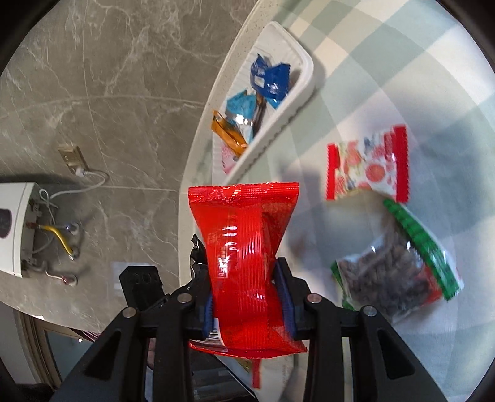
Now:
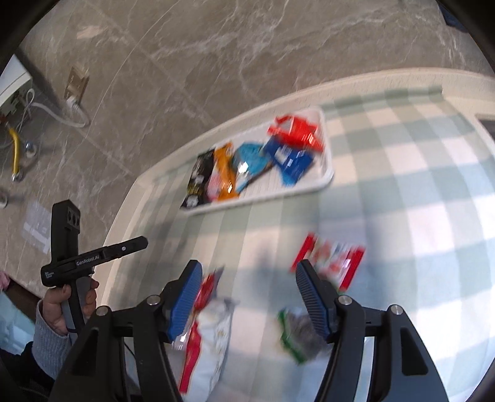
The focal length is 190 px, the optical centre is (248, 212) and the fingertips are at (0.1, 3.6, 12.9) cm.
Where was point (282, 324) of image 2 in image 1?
[340, 279]
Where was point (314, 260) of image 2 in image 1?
[345, 176]
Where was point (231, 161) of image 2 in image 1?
[225, 123]
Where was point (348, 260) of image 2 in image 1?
[390, 153]
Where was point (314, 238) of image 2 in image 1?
[336, 148]
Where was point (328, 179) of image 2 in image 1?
[309, 71]
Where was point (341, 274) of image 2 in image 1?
[389, 178]
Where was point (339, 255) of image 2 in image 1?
[373, 154]
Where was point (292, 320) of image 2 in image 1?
[348, 272]
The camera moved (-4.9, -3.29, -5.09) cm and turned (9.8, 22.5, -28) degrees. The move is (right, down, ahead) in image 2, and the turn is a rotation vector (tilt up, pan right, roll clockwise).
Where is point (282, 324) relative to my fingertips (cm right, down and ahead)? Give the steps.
Same point in image 1: (340, 279)
Lens distortion: large, but it has little effect on this depth
Without the rotation = (340, 279) rotated by (-9.8, -22.5, 28) degrees = (216, 330)
Disparity in x = 216 - 282 = -66 px
Pixels from centre = 216 - 248 = -32 px
Depth = (focal length * move right - pixels from centre * move ahead) / disparity = (190 * (-4.9) - (-32) * (-5.09)) / (-66) = (-931 - 162.88) / (-66) = -1093.88 / (-66) = 16.6 cm
Right of the camera: about 3.4 cm
Down from the camera: about 11.4 cm
Offset = (right, down, depth) - fingertips = (3.4, 11.4, 16.6) - (0.1, 3.6, 12.9) = (3.3, 7.8, 3.7) cm
Is that point where the fingertips would close? no
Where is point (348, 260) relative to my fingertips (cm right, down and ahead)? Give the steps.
Same point in image 1: (390, 153)
Lens distortion: too large to triangulate
Estimated depth: about 16.0 cm
Right of the camera: about 9.6 cm
Down from the camera: about 4.6 cm
Offset = (right, down, depth) - fingertips = (9.6, 4.6, 16.0) - (0.1, 3.6, 12.9) = (9.5, 1.0, 3.1) cm
Is that point where the fingertips would close? no
